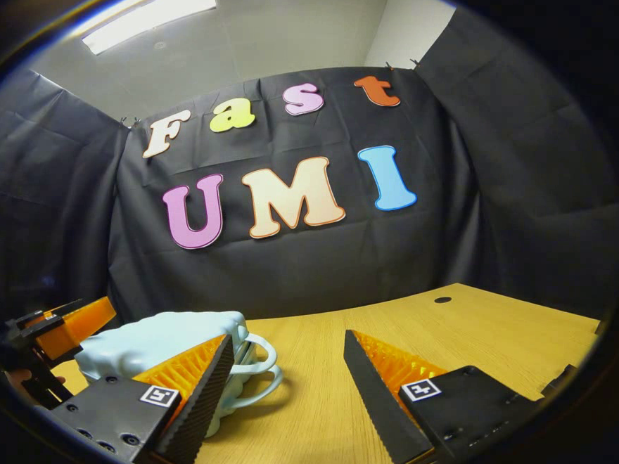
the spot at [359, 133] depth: 92.6 cm
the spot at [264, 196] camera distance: 89.2 cm
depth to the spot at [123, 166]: 86.6 cm
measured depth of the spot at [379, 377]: 8.3 cm
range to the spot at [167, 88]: 115.1 cm
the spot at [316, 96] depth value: 100.0 cm
